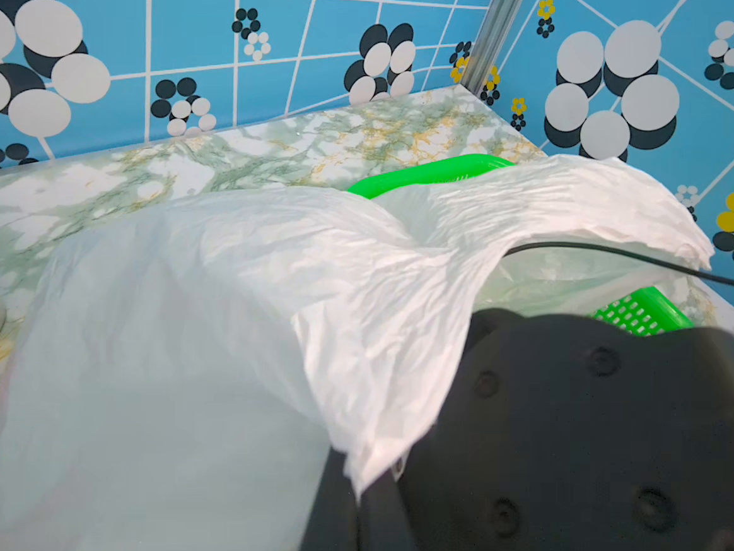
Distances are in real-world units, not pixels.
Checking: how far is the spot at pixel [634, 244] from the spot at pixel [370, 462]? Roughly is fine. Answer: 5 inches.
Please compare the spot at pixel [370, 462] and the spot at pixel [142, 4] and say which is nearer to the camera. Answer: The spot at pixel [370, 462].
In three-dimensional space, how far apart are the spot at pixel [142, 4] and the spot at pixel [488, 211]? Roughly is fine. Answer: 18 inches.
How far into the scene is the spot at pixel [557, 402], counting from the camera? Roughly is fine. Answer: 4 inches.
